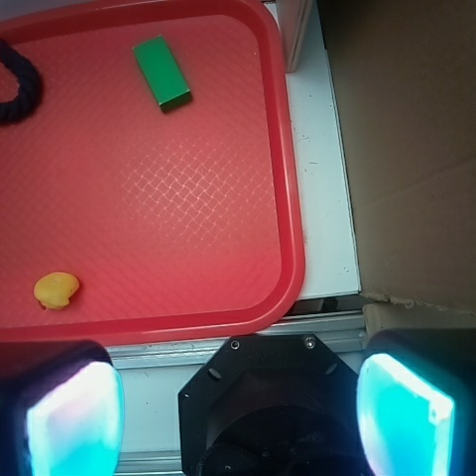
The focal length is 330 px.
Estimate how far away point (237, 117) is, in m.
0.289
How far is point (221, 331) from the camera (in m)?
0.268
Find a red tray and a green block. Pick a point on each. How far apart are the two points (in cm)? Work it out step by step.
Red tray: at (291, 198), depth ≈ 26.9 cm
Green block: at (162, 72), depth ≈ 28.4 cm
Gap across the image ≈ 15.9 cm
Depth gap = 28.4 - 26.9 = 1.5 cm
Total distance = sqrt(gap across the image^2 + depth gap^2) = sqrt(15.9^2 + 1.5^2) = 16.0 cm
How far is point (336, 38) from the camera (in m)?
0.263
